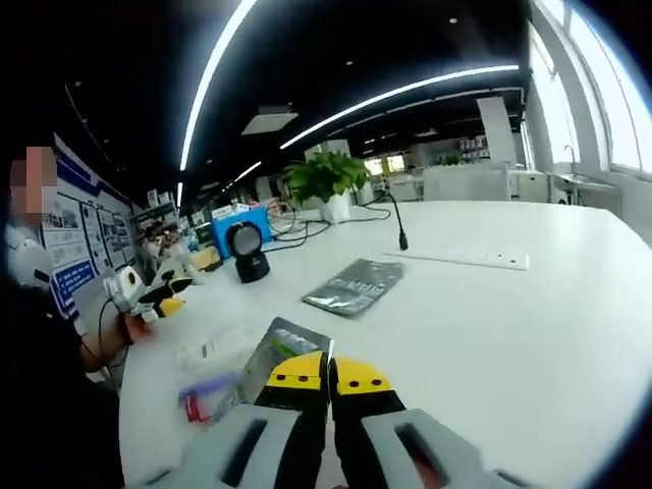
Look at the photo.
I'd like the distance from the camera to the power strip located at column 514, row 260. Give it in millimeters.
Around 278 mm
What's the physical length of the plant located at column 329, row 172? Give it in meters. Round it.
Around 0.32 m
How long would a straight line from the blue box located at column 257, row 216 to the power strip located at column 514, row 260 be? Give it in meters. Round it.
Around 0.83 m
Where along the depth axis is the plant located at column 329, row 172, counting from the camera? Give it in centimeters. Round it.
Around 82 cm
